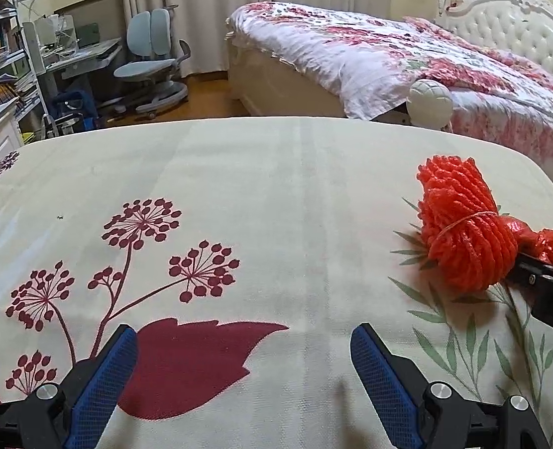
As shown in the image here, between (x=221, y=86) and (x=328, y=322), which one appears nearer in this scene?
(x=328, y=322)

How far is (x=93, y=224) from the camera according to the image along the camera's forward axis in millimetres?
196

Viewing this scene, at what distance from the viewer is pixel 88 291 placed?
0.152m

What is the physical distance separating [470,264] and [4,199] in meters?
0.396

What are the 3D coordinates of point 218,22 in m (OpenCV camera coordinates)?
(-0.446, -1.768, 2.213)

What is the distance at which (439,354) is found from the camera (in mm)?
127

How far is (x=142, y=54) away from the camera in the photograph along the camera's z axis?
6.402 feet

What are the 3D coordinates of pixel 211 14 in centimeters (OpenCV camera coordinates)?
(-49.6, -181.8, 214.9)

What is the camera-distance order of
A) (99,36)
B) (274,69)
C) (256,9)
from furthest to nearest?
(99,36)
(256,9)
(274,69)

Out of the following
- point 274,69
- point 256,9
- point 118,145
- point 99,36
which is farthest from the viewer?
point 99,36

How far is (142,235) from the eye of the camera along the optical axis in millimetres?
186

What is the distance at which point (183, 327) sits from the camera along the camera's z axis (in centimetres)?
13.9

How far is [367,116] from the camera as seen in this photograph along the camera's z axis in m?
0.541

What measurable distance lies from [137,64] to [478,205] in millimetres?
2431

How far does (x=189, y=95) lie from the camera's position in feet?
7.334

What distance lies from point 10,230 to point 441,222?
1.050ft

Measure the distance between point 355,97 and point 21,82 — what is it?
1.641m

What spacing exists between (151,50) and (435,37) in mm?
2112

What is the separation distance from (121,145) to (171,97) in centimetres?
201.4

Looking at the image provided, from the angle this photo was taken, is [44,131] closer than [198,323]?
No

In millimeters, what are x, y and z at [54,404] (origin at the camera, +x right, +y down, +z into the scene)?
(-58, 47, 55)

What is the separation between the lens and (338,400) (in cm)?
11.3
